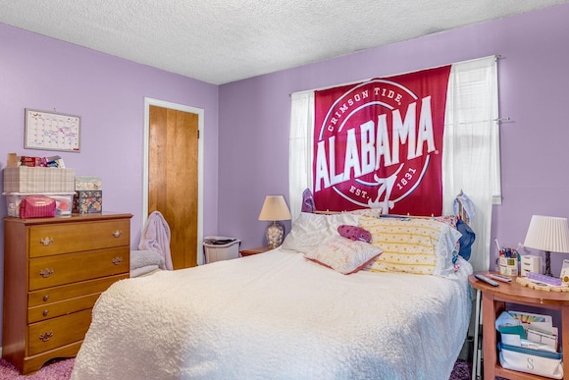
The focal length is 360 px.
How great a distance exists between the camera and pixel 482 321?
7.34 feet

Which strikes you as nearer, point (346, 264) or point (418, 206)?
point (346, 264)

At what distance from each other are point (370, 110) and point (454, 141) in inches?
30.4

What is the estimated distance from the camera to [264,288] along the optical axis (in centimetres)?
194

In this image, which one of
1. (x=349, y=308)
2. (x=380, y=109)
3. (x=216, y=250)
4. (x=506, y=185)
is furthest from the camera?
(x=216, y=250)

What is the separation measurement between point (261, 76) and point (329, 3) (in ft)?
5.55

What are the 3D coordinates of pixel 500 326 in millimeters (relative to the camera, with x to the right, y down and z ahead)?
(1362, 859, 2234)

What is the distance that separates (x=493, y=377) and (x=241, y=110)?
3.39 m

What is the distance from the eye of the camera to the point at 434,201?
2.86 metres

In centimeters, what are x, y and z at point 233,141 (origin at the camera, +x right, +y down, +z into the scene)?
(-60, -57, 425)

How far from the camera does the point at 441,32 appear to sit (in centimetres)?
288

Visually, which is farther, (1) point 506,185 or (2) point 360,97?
(2) point 360,97

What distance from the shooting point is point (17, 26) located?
9.09ft

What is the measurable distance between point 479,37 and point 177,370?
9.76 ft

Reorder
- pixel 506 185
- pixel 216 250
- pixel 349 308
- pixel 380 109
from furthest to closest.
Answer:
pixel 216 250, pixel 380 109, pixel 506 185, pixel 349 308

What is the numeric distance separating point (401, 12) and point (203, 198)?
282cm

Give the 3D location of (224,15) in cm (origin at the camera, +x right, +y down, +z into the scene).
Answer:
(-43, -125, 258)

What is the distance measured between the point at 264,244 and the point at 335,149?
1.35 metres

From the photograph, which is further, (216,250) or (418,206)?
(216,250)

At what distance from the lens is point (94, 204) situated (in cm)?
298

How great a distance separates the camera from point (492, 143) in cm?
262

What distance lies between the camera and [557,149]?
7.92ft

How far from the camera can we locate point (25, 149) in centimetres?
284
